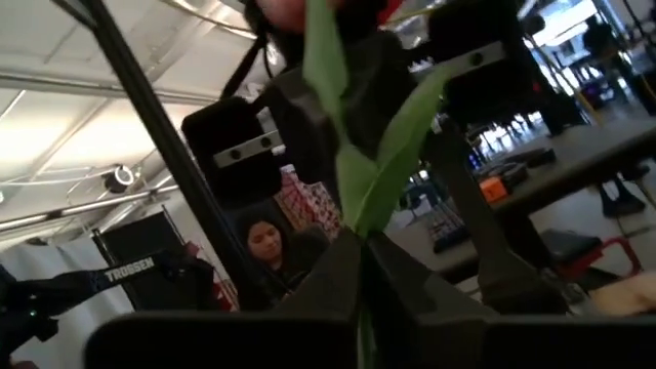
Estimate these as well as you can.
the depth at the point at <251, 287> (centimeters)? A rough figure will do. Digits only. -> 54
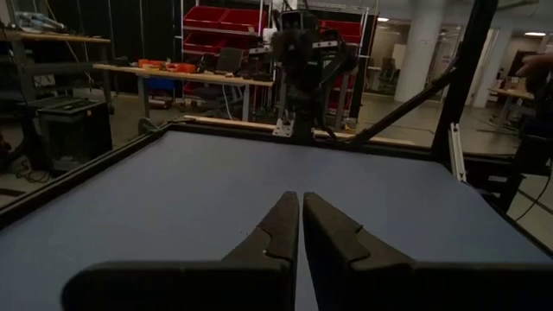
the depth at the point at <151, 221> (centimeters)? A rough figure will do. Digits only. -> 39
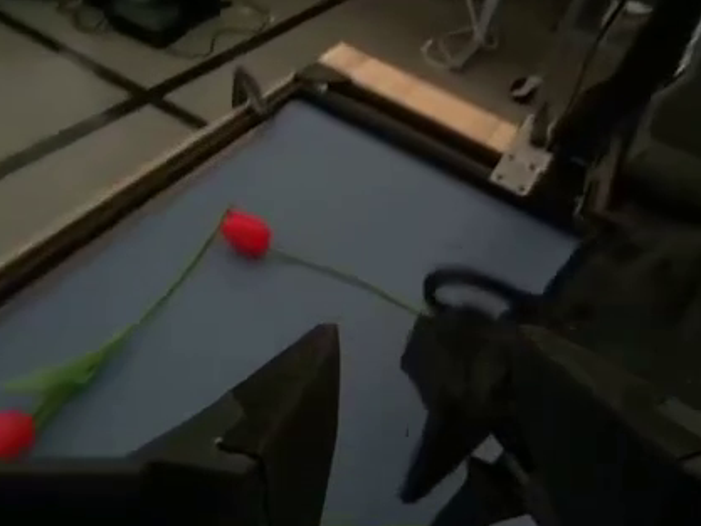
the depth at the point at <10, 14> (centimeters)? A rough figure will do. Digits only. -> 235
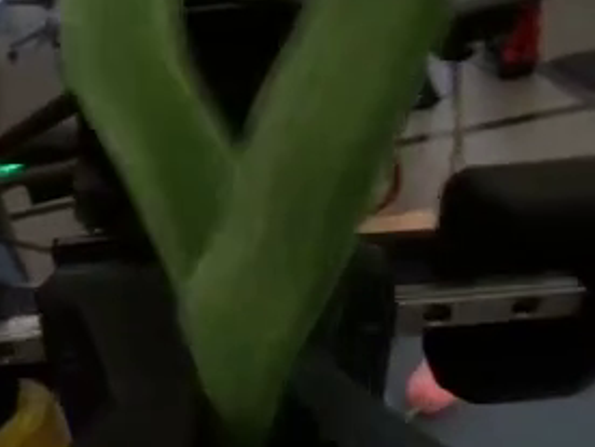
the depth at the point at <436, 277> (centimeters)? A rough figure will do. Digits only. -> 17
